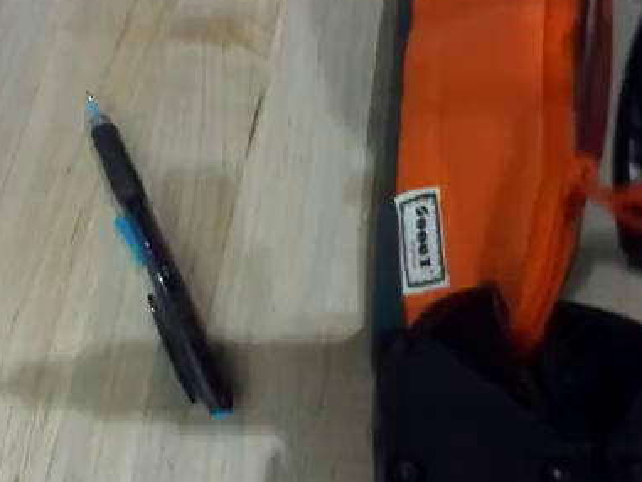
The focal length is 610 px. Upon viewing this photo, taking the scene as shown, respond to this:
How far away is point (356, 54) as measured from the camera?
0.29 meters

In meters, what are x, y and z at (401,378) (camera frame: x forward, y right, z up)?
(0.146, 0.020, -0.033)

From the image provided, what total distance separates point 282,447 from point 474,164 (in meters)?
0.13

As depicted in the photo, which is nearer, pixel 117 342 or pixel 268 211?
pixel 117 342

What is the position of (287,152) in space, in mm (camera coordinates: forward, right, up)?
(275, -14, 39)

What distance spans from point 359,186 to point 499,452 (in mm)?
164

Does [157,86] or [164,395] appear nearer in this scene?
[164,395]

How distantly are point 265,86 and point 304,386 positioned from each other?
0.442 feet

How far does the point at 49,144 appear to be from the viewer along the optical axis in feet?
0.87

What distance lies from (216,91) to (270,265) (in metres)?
0.08

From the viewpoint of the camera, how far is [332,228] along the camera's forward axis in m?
0.27

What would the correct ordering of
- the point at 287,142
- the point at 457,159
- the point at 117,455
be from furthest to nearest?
the point at 287,142 > the point at 117,455 > the point at 457,159

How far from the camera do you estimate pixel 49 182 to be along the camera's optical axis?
0.26 m

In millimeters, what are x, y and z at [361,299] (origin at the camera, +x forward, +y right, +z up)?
(258, 17, -25)

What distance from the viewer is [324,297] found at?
0.26 metres

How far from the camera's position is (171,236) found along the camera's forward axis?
25.9cm

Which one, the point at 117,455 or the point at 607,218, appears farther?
the point at 607,218

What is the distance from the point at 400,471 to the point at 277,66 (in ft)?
0.69

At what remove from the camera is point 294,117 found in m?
0.28

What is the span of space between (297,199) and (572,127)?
0.12m

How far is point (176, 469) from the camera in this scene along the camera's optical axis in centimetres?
23.2

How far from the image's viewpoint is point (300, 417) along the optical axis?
241 mm

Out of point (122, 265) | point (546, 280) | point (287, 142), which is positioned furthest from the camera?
point (287, 142)
